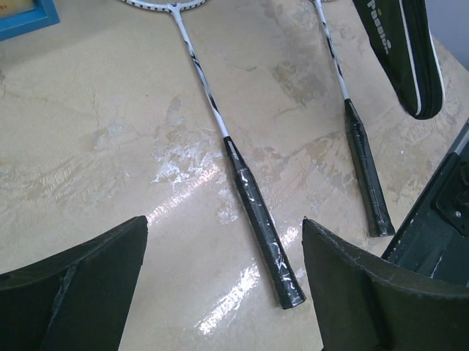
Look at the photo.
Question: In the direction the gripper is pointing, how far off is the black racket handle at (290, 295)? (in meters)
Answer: 0.026 m

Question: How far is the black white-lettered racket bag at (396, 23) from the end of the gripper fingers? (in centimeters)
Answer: 28.7 cm

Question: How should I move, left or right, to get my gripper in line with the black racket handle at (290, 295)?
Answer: right

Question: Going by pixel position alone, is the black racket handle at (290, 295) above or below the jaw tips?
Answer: below

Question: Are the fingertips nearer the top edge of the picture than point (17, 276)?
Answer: yes

